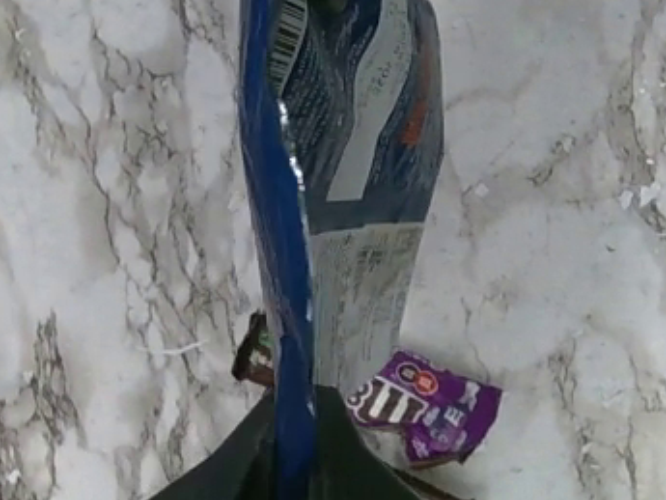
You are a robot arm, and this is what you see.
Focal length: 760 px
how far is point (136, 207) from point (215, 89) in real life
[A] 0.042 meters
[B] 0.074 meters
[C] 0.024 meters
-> B
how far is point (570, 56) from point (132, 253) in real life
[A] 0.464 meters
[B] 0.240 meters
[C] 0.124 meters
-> B
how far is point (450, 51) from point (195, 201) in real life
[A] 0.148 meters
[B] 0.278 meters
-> A
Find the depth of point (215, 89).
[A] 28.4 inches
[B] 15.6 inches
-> B
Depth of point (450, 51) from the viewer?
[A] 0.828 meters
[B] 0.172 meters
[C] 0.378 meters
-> C
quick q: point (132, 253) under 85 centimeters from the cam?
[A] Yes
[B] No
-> A
